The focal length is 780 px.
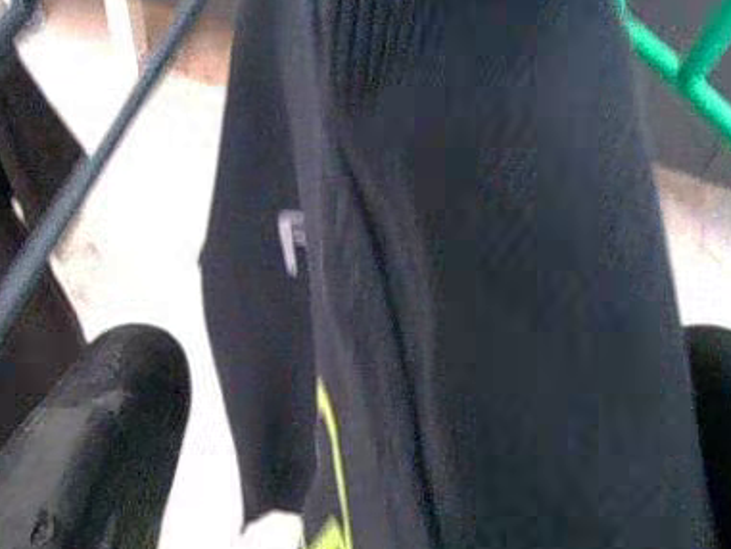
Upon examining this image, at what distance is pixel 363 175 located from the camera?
0.239 feet

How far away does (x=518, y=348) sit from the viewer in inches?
2.81

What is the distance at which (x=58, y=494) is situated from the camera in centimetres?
6.3

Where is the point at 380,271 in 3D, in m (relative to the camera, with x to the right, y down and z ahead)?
(0.001, 0.000, 0.075)

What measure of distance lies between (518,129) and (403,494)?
1.44 inches

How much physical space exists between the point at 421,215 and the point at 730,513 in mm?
45

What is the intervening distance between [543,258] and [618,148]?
12 millimetres

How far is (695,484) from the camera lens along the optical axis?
3.13 inches

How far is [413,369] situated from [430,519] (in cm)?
1.5

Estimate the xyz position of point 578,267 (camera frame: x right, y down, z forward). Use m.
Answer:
(0.019, -0.001, 0.070)

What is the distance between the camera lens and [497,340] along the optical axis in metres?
0.071

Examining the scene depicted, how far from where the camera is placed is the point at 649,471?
76mm

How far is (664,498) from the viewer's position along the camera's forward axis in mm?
77

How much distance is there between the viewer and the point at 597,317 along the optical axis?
72mm

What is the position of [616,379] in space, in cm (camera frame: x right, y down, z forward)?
(2.3, 1.0, 7.4)

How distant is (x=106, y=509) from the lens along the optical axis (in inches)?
2.62

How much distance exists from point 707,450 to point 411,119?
0.157 feet
